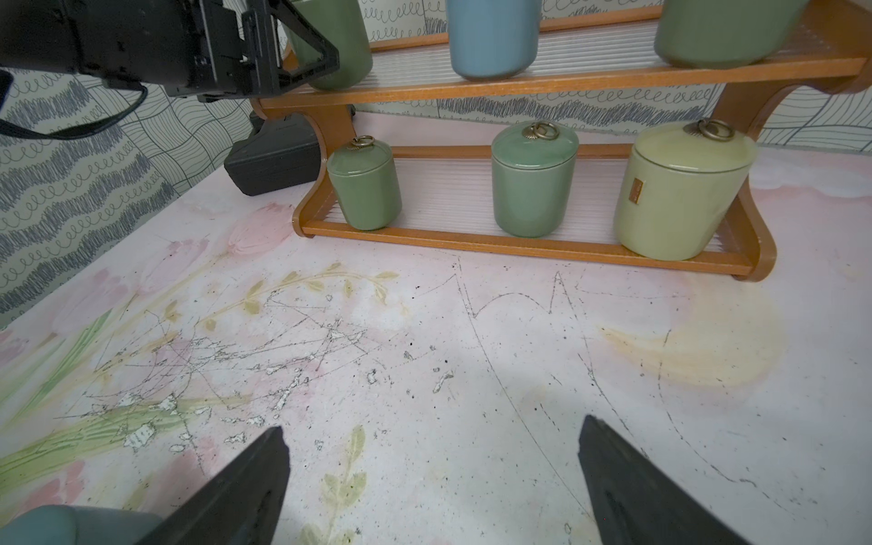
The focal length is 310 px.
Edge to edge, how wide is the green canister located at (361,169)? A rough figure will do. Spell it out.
seven centimetres
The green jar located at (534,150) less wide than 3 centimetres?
no
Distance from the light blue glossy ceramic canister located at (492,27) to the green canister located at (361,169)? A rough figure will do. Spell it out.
seventeen centimetres
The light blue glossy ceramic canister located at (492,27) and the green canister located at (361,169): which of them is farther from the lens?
the green canister
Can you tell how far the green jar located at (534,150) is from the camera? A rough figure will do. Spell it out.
twenty-seven centimetres
